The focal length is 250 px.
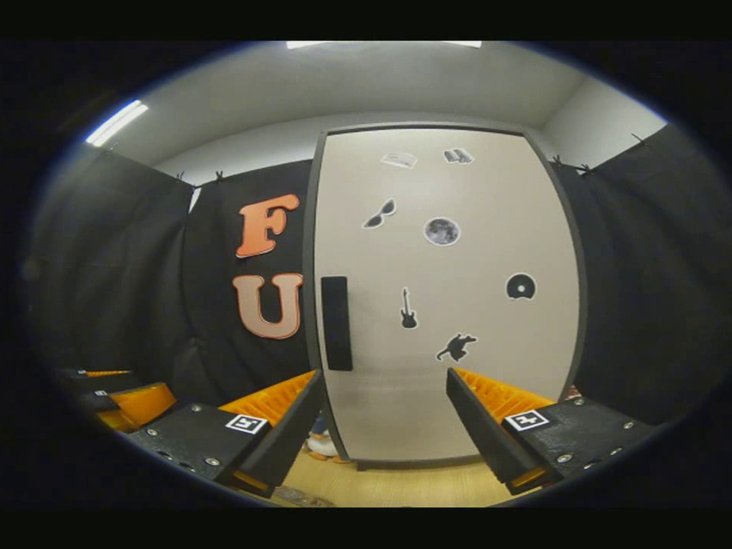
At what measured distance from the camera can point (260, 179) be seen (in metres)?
1.165

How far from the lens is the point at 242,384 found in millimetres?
964

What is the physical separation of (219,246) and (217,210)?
241 mm

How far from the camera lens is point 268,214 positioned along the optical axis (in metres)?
1.113

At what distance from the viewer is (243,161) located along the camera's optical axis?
1776 millimetres

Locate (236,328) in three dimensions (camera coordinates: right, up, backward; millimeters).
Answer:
(-638, -292, -1044)

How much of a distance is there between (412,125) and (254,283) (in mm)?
985

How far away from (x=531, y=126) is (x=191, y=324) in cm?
339.2

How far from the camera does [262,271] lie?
1.073 m

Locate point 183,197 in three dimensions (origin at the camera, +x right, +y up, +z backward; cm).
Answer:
(-106.9, 51.3, -104.5)

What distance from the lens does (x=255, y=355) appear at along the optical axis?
3.367 ft

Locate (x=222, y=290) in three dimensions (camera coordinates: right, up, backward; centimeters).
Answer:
(-71.7, -8.2, -105.5)

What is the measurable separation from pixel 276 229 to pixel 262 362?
72.8 centimetres

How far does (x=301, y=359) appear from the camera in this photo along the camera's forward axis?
1.063 meters

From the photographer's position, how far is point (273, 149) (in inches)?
71.15

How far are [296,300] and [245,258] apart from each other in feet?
1.174

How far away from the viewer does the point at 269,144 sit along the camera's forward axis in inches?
71.08

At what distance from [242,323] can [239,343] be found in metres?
0.113
